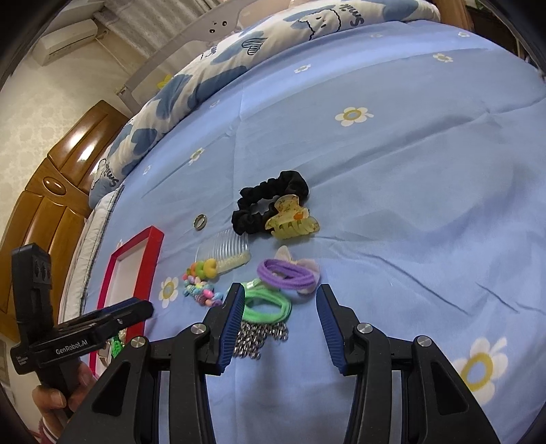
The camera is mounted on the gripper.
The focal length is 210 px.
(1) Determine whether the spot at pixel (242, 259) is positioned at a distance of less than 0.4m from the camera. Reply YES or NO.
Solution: YES
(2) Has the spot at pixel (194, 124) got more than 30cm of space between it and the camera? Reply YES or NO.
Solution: YES
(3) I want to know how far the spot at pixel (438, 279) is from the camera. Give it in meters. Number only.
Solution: 0.110
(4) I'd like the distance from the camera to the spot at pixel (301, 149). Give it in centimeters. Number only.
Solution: 25.2
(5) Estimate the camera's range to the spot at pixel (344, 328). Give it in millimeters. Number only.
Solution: 79
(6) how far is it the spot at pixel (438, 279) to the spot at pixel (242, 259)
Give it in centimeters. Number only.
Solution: 17.7
